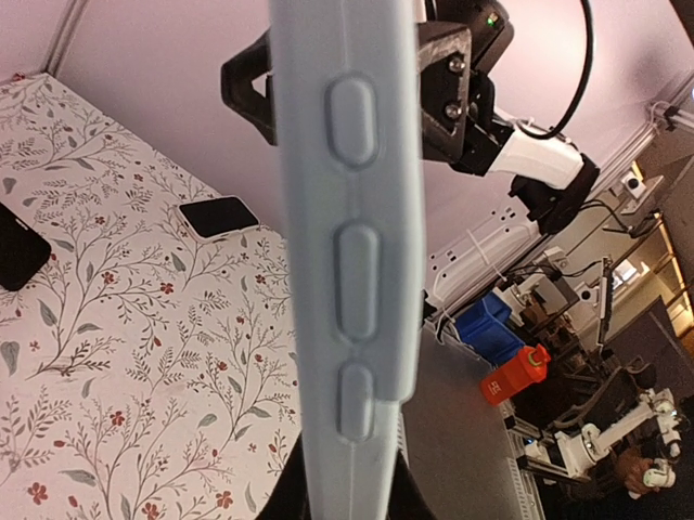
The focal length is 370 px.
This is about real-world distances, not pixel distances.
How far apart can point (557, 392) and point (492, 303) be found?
2342 mm

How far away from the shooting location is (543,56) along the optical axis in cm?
53.6

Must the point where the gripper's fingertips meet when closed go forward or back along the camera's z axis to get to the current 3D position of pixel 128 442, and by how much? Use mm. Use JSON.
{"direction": "forward", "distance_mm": 165}

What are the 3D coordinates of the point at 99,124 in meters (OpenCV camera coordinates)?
(-0.415, -0.222, 0.507)

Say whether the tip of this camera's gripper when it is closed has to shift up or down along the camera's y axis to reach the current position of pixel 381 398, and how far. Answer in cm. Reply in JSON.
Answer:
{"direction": "up", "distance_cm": 3.1}

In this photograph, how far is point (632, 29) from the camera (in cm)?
48.0

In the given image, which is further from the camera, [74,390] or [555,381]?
[555,381]

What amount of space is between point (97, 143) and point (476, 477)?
847 mm

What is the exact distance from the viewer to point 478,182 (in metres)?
0.68

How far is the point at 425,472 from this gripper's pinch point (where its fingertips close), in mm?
486

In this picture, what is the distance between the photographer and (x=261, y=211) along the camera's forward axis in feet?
2.21

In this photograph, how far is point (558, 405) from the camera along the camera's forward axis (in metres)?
2.51

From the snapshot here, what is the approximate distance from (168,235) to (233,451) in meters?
0.30

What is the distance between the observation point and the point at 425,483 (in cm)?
46.0

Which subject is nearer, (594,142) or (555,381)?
(594,142)

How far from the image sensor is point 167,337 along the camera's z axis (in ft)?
1.20

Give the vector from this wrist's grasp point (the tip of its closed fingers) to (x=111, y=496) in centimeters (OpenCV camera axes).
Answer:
(-18.8, 14.3, 11.9)

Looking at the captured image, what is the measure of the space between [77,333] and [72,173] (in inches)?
9.71

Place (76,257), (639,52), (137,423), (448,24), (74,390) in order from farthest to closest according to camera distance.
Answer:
1. (639,52)
2. (76,257)
3. (137,423)
4. (74,390)
5. (448,24)

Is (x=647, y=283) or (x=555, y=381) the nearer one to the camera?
(x=555, y=381)

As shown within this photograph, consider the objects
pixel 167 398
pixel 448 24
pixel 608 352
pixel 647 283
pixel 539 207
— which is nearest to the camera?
pixel 448 24

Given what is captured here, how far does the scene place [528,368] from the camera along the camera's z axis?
0.71m

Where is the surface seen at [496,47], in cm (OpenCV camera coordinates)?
(11.3, -15.4, 22.9)

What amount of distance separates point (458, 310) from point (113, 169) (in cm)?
76.7

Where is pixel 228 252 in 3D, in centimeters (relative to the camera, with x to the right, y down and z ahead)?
(-17.3, -0.3, 53.7)

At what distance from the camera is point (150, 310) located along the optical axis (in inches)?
14.64

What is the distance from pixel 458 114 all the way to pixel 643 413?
0.98 metres
